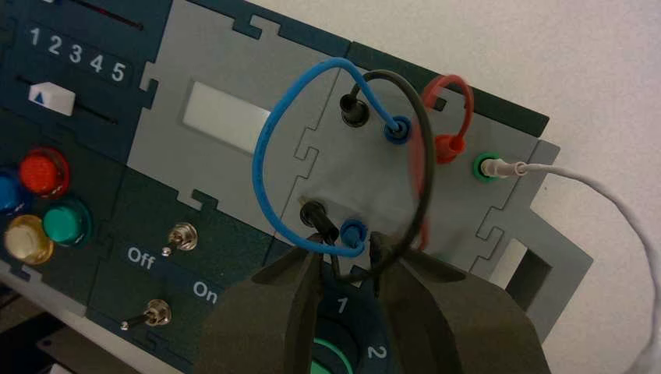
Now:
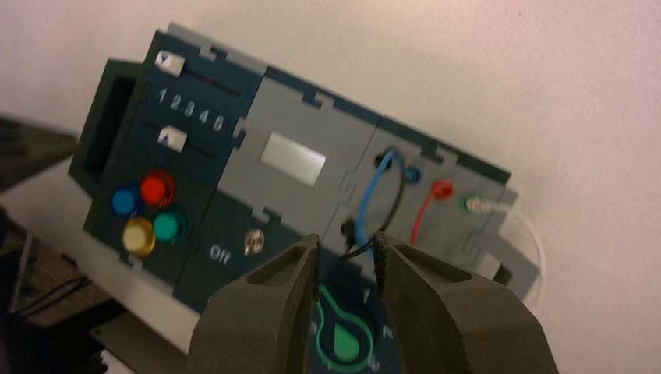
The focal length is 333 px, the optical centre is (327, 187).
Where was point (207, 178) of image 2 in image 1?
[112, 153]
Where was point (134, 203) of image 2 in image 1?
[15, 195]
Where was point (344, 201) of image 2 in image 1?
[303, 174]
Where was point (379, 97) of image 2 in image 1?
[351, 32]
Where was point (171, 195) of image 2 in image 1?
[65, 181]
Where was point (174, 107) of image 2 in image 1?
[53, 53]
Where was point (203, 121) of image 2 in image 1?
[96, 70]
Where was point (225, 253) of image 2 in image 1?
[147, 256]
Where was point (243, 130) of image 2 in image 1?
[154, 80]
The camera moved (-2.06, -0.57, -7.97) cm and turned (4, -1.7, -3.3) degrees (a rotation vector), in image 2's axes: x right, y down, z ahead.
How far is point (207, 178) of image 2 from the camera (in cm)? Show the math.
In image 1: (112, 153)
Lens distortion: small
Corrected for the turn = (112, 153) rotated by (-4, 1.7, 3.3) degrees = (129, 165)
Shift in x = 129 − 207 = -78 px
Pixels from centre = 129 − 327 = -198 px
Depth = (focal length × move right − pixels from centre × move ahead) ÷ shift = (333 × (-2.06) − (-198) × (-7.97)) ÷ (-78) = (-685.98 − 1578.06) ÷ (-78) = -2264.04 ÷ (-78) = 29.0 cm
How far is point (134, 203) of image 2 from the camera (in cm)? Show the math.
In image 1: (15, 195)
Lens distortion: small
Corrected for the turn = (15, 195) rotated by (-4, 1.7, 3.3) degrees = (32, 201)
Shift in x = 32 − 134 = -102 px
Pixels from centre = 32 − 327 = -295 px
Depth = (focal length × move right − pixels from centre × move ahead) ÷ shift = (333 × (-2.06) − (-295) × (-7.97)) ÷ (-102) = (-685.98 − 2351.15) ÷ (-102) = -3037.13 ÷ (-102) = 29.8 cm
